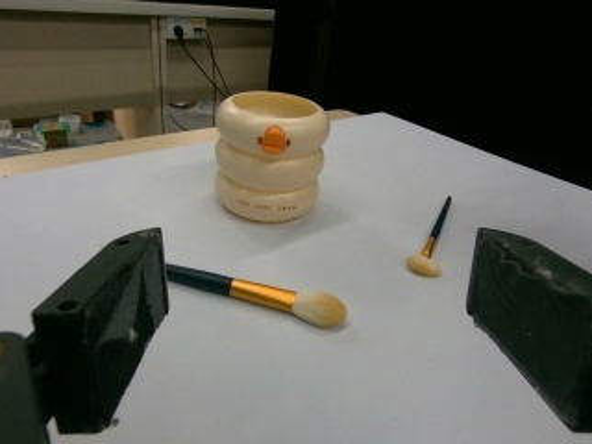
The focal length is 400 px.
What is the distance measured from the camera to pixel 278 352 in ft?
0.824

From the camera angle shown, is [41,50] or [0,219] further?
[41,50]

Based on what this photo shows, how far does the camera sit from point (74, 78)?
1.459 metres

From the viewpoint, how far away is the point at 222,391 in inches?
8.75

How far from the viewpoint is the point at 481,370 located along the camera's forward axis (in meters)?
0.260

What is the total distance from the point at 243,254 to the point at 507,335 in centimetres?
26.3

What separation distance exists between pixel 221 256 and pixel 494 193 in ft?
1.182

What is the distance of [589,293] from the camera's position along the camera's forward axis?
0.227 ft

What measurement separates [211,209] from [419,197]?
240 mm

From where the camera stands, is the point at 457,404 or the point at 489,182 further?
the point at 489,182

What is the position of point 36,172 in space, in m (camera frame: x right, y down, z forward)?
(-0.267, -0.050, 0.404)

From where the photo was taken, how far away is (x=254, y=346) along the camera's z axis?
25.2 cm

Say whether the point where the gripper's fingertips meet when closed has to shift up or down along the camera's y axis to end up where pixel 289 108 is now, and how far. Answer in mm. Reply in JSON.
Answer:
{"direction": "up", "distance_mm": 119}

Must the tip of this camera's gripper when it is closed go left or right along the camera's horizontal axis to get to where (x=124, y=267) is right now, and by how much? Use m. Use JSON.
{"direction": "left", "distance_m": 0.038}

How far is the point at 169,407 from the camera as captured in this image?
8.24 inches

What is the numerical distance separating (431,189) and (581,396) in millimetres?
443

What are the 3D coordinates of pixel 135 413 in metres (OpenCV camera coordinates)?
(-0.082, 0.099, 0.204)

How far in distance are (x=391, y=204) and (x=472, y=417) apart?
0.251 m

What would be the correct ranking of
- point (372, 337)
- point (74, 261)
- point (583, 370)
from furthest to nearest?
point (74, 261)
point (372, 337)
point (583, 370)

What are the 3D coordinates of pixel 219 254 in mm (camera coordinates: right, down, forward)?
(-63, 27, 330)

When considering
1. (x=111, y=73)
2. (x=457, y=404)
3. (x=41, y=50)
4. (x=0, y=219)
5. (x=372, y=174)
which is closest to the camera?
(x=457, y=404)

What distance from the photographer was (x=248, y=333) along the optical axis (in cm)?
26.1

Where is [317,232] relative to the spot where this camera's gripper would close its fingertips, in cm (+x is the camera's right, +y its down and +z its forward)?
(1.3, 0.2, 26.5)

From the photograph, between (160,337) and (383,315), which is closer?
(160,337)

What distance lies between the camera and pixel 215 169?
0.466 metres

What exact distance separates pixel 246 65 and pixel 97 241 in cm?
172.0

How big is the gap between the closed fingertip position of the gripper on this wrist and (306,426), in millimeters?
140
